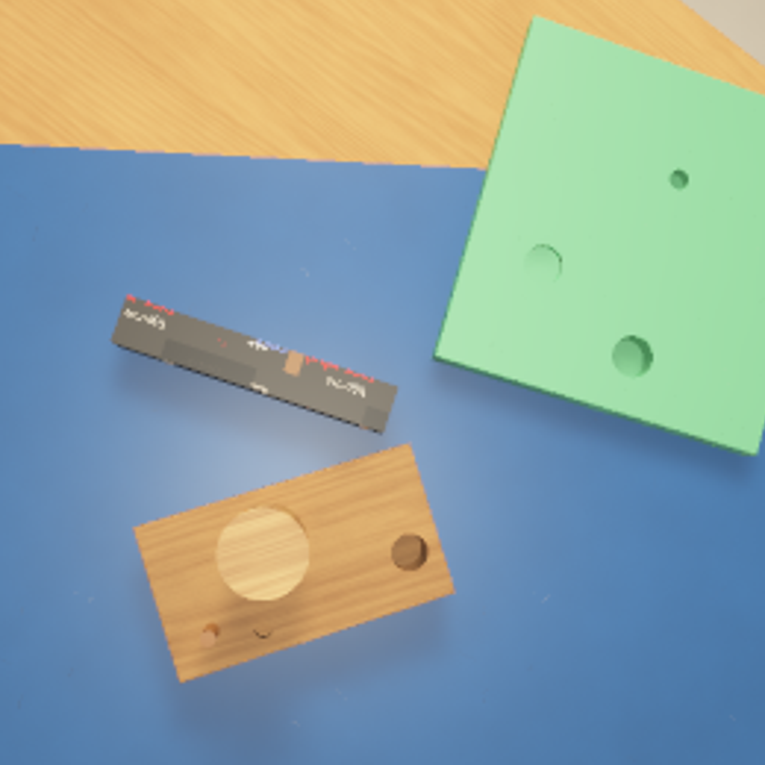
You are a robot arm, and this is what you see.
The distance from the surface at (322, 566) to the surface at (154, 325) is 117 millimetres.
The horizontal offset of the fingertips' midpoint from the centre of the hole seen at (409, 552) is 29 millimetres.
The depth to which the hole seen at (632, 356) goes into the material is 10 millimetres.
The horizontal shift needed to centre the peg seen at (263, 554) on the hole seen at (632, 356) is 172 millimetres.
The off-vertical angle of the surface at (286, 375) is 90°.
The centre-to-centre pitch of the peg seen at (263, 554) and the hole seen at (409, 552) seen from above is 56 millimetres.
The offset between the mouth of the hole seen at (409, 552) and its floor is 19 millimetres.
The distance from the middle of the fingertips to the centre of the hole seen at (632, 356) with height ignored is 156 millimetres.
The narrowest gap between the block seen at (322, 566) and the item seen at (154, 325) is 7 millimetres.
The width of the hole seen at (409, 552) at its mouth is 15 millimetres.
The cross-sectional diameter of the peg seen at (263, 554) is 31 millimetres.
